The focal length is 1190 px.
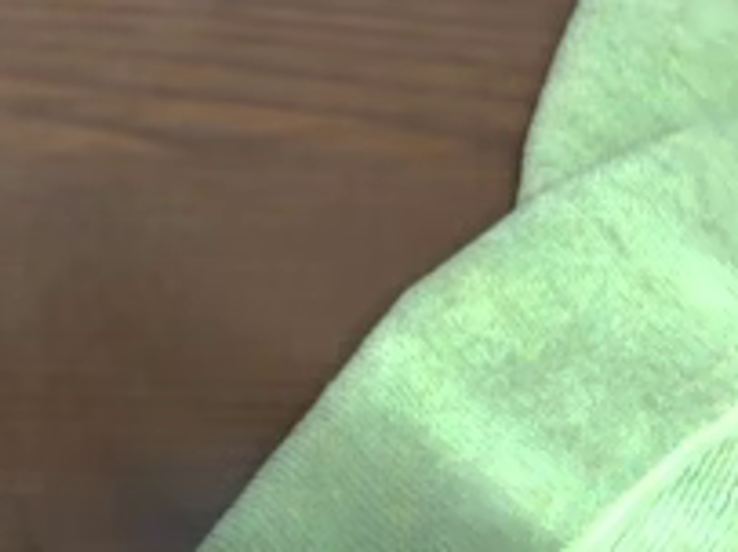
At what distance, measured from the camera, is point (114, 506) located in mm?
248

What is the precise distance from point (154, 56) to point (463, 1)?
0.11 meters

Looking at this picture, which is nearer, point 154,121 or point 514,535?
point 514,535

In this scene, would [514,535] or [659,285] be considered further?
[659,285]

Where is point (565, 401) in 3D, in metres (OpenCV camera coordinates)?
(0.044, 0.028, 0.285)

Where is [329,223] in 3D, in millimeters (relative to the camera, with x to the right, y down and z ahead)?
(-12, -14, 312)

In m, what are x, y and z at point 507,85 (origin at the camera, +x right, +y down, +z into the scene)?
(0.041, -0.058, 0.363)

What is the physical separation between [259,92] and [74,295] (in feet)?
0.30

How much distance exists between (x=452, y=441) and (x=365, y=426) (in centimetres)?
2.0

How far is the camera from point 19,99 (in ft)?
1.05

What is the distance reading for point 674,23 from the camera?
38.9 centimetres

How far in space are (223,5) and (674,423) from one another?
0.18 m

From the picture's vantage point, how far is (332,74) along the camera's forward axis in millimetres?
352

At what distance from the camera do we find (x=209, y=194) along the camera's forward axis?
31.1 centimetres

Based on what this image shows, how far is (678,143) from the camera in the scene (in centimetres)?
34.5

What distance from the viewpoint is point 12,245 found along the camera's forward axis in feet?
0.94

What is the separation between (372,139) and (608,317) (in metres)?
0.08

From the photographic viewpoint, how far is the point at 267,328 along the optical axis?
28.6 centimetres

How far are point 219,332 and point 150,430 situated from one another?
32 mm

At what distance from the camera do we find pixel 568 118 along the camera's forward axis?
1.159ft
